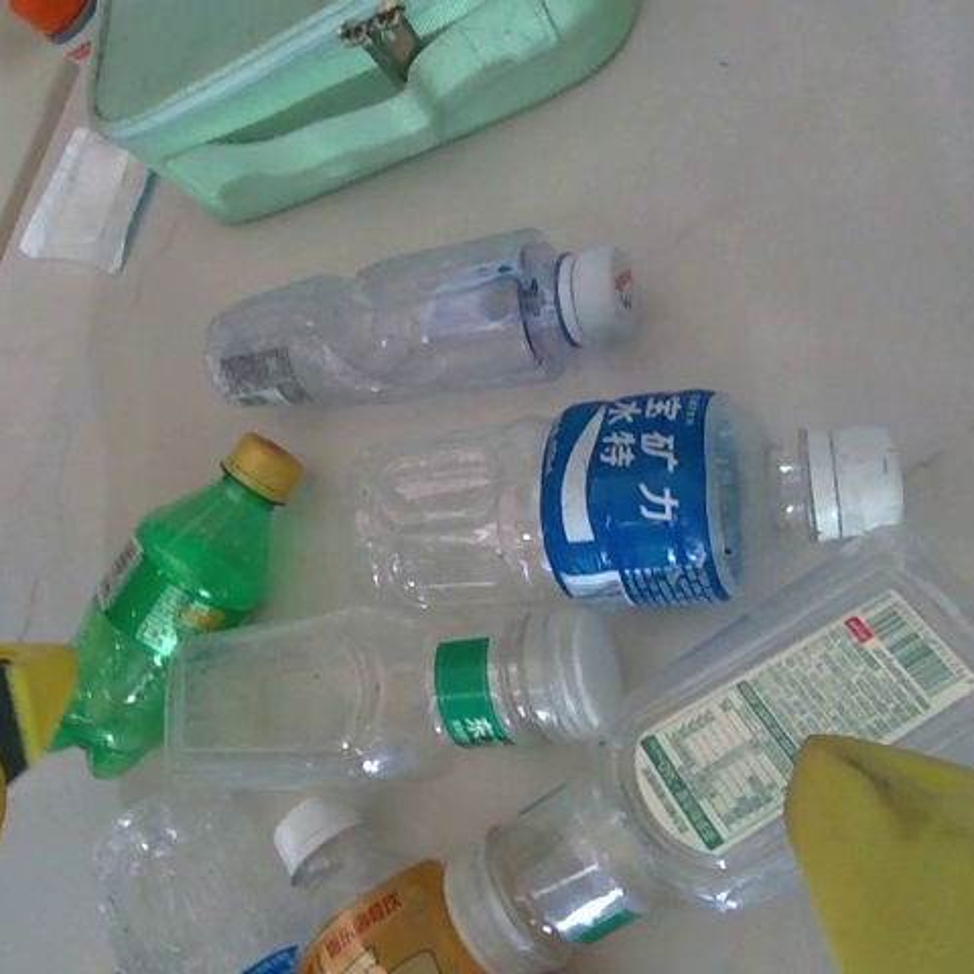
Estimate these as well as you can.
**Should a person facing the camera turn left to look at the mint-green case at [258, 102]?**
no

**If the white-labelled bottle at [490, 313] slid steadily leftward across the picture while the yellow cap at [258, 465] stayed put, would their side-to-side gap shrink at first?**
yes

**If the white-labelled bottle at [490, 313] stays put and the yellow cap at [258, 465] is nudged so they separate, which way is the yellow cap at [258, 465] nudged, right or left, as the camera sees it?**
left

